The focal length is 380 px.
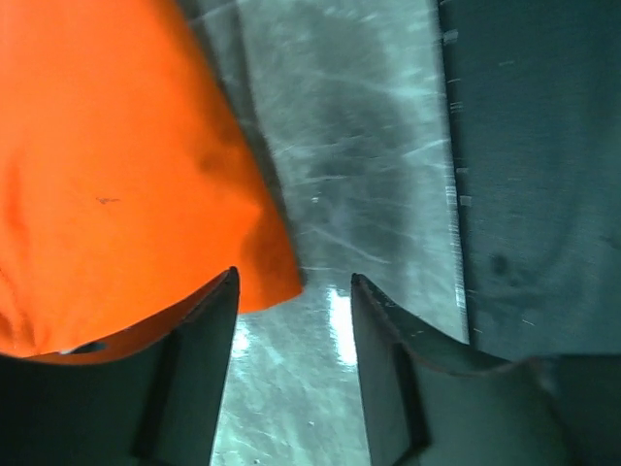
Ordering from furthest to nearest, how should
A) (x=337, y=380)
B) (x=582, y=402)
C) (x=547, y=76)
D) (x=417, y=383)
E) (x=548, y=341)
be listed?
1. (x=337, y=380)
2. (x=548, y=341)
3. (x=547, y=76)
4. (x=417, y=383)
5. (x=582, y=402)

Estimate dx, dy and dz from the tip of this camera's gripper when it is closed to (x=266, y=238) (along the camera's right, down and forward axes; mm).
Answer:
(-14, -16, 28)

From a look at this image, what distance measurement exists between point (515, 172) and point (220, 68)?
0.13m

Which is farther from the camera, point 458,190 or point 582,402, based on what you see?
point 458,190

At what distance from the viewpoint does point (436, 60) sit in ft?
0.49

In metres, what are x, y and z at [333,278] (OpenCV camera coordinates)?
(0.011, 0.020, 0.180)

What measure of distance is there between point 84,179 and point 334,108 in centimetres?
12.8

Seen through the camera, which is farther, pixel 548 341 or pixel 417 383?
pixel 548 341

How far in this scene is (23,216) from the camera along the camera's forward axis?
0.648ft

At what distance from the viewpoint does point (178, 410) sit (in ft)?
0.28

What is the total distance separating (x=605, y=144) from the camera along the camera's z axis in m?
0.14

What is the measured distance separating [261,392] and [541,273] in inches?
5.83

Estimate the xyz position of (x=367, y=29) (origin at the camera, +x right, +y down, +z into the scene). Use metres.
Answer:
(0.024, -0.083, 0.152)

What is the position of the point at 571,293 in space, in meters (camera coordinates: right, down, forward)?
(0.107, 0.024, 0.153)

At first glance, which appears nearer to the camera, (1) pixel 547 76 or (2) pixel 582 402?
(2) pixel 582 402

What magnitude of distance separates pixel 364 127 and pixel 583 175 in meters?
0.09

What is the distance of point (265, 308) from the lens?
0.18 meters

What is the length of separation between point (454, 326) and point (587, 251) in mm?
60

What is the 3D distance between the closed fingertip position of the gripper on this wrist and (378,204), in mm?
51

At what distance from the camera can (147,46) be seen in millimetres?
166

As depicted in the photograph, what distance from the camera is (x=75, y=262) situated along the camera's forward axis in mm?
199

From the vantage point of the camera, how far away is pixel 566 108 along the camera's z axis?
139mm

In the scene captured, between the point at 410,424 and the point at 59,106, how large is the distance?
205 millimetres

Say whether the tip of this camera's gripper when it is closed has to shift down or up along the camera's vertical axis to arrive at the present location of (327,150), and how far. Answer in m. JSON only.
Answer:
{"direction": "up", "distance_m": 0.055}

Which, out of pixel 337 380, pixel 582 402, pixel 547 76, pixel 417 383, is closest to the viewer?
pixel 582 402

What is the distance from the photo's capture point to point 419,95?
0.15 meters

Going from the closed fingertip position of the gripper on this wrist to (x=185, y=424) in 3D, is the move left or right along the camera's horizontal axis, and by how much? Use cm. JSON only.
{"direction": "left", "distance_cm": 2.3}
